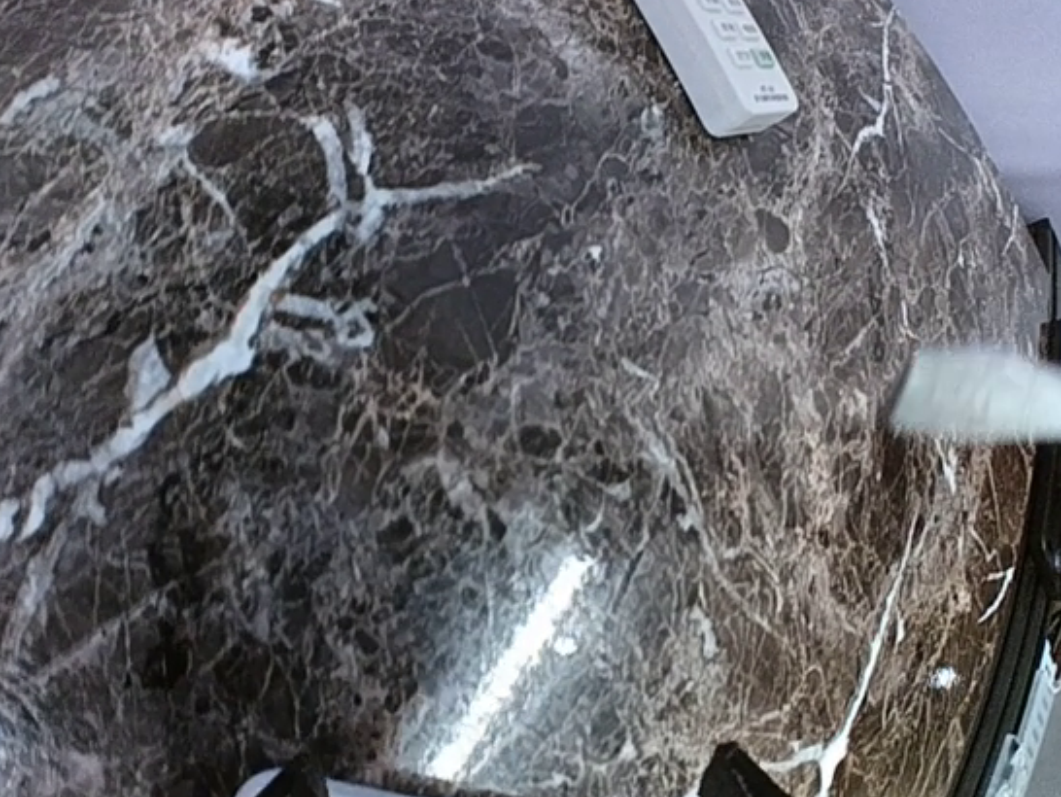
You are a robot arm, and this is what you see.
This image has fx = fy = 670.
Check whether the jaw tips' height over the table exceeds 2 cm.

yes

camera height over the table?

13 cm

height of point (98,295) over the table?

0 cm

